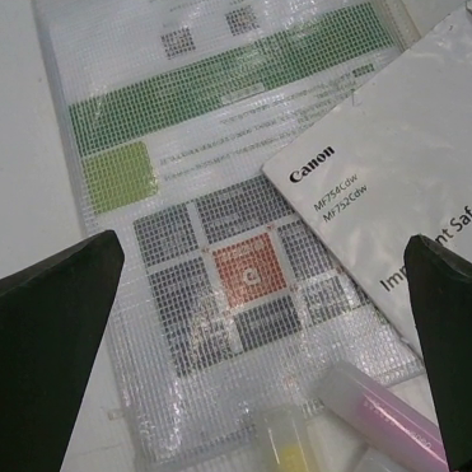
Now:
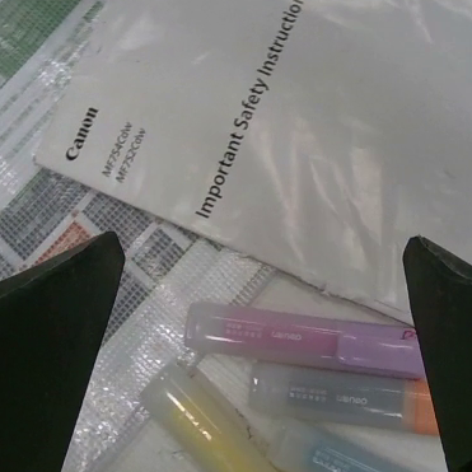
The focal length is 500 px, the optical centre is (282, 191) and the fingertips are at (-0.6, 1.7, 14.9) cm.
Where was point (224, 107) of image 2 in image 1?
[447, 203]
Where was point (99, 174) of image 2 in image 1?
[310, 206]
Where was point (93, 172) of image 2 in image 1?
[306, 201]
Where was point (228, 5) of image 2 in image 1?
out of view
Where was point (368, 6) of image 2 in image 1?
out of view
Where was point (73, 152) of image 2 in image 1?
[297, 175]
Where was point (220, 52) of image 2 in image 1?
[463, 155]
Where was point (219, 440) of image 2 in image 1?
out of view
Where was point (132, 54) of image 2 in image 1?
[386, 120]
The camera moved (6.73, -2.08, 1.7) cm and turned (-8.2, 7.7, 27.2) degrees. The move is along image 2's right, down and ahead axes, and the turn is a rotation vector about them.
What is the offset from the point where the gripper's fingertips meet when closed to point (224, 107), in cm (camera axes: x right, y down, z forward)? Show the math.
Same point in image 1: (447, 203)
Lens distortion: small
With the camera's turn undone = (447, 203) rotated by (8.2, -7.7, -27.2) degrees = (351, 74)
Shift in x = 351 - 224 = 127 px
Pixels from centre = 351 - 282 = 69 px
Depth = (focal length × move right - pixels from centre × move ahead) / shift = (500 × 6.73 - 69 × 1.7) / 127 = (3365 - 117.3) / 127 = 3247.7 / 127 = 25.6 cm
Right of the camera = (x - centre x) × depth / focal length = (224 - 282) × 25.6 / 500 = -3.0 cm
Down from the camera = (y - centre y) × depth / focal length = (107 - 191) × 25.6 / 500 = -4.3 cm
Offset = (right, down, depth) - fingertips = (-3.0, -4.3, 25.6) - (-0.6, 1.7, 14.9) = (-2.4, -6.0, 10.7) cm
Between the fingers? no
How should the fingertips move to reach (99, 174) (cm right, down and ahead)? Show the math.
Same point in image 1: (310, 206)
Lens distortion: small
With the camera's turn undone = (310, 206) rotated by (8.2, -7.7, -27.2) degrees = (232, 138)
Shift in x = 232 - 99 = 133 px
Pixels from centre = 232 - 282 = -50 px
Depth = (focal length × move right - pixels from centre × move ahead) / shift = (500 × 6.73 - (-50) × 1.7) / 133 = (3365 - (-85)) / 133 = 3450 / 133 = 25.9 cm
Right of the camera = (x - centre x) × depth / focal length = (99 - 282) × 25.9 / 500 = -9.5 cm
Down from the camera = (y - centre y) × depth / focal length = (174 - 191) × 25.9 / 500 = -0.9 cm
Offset = (right, down, depth) - fingertips = (-9.5, -0.9, 25.9) - (-0.6, 1.7, 14.9) = (-8.9, -2.6, 11.0) cm
Between the fingers? no
